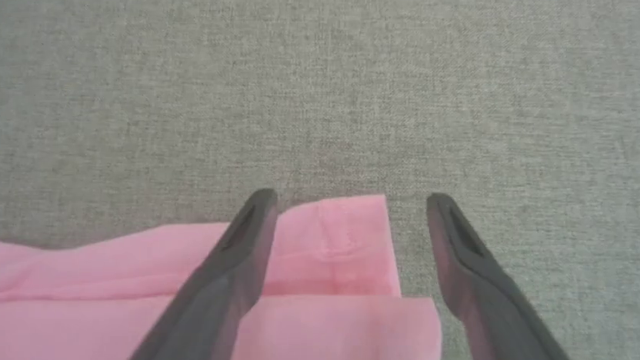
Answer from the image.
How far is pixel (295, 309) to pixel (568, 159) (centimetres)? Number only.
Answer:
10.8
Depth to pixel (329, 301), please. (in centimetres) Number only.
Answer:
12.4
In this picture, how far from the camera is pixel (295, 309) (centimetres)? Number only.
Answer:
12.4
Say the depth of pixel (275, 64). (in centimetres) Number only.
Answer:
14.3
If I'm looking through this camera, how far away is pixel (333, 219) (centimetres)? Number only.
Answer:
12.9
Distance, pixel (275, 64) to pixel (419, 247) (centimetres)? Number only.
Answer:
8.5
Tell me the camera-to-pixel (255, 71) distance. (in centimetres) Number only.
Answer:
14.3
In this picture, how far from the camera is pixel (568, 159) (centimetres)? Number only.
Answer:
13.1
